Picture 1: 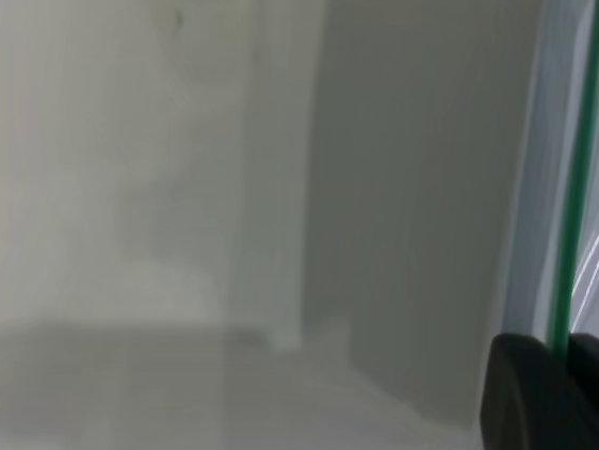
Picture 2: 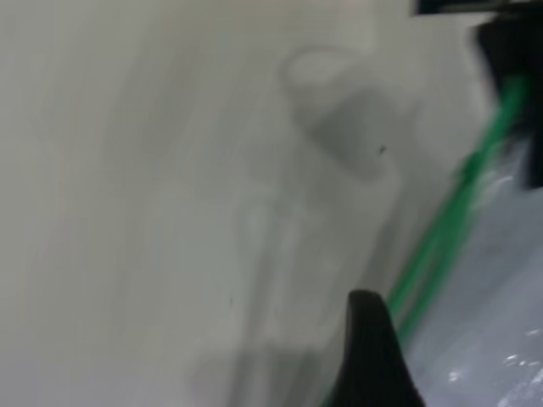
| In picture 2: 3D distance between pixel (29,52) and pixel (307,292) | 256 millimeters |
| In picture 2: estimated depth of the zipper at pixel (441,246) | 338 millimeters |
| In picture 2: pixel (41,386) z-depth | 309 millimeters |
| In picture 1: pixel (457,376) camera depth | 233 millimeters |
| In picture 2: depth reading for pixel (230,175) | 346 millimeters |
